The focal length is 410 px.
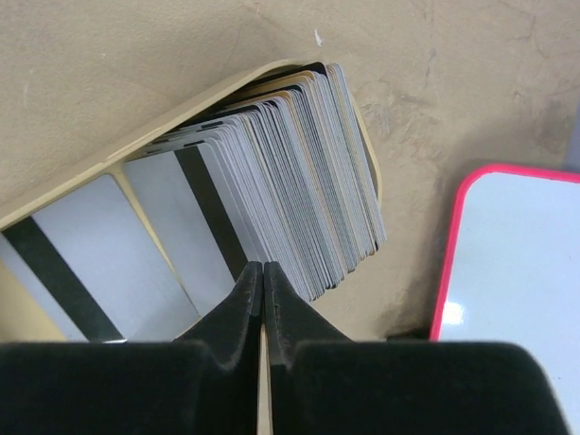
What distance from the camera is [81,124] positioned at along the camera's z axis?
16.7 centimetres

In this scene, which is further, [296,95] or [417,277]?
[417,277]

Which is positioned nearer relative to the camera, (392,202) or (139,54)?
(139,54)

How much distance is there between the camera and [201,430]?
0.04 metres

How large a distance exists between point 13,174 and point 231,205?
8.9cm

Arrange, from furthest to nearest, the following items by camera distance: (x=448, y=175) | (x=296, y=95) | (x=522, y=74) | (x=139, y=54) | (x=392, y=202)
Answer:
1. (x=522, y=74)
2. (x=448, y=175)
3. (x=392, y=202)
4. (x=139, y=54)
5. (x=296, y=95)

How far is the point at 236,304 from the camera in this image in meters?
0.10

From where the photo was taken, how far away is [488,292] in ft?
0.93

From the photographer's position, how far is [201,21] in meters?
0.19

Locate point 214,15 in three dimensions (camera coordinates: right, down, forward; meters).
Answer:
(-0.035, -0.094, 0.190)

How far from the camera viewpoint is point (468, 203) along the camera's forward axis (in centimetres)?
28.4

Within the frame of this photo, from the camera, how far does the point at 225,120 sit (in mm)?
147

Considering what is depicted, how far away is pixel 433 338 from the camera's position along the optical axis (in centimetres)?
28.6

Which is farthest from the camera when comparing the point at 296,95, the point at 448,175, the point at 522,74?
the point at 522,74

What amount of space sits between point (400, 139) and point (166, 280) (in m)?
0.17

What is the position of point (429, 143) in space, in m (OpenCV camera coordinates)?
(0.093, -0.050, 0.283)

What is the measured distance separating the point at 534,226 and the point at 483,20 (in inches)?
5.71

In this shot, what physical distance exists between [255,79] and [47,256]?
11.7 centimetres

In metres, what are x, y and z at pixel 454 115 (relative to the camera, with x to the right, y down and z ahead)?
(0.114, -0.070, 0.292)

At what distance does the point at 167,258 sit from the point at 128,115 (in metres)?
0.07

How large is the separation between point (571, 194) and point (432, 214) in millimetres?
86

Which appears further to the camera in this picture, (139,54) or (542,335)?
(542,335)

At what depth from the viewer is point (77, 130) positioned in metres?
0.17
